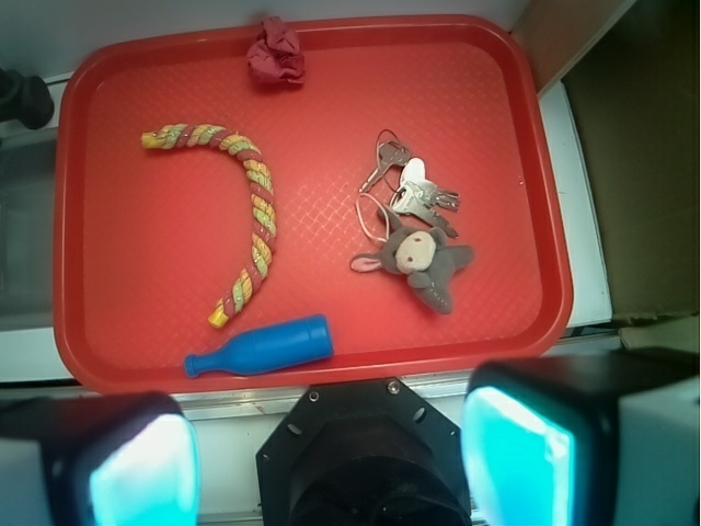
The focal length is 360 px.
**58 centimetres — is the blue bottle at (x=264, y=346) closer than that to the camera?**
yep

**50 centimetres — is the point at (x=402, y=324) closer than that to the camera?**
yep

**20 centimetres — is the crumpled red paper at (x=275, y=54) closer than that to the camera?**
nope

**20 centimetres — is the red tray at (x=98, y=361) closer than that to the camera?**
nope

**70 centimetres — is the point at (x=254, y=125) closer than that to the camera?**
yep

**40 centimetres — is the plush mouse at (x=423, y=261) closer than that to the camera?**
yep

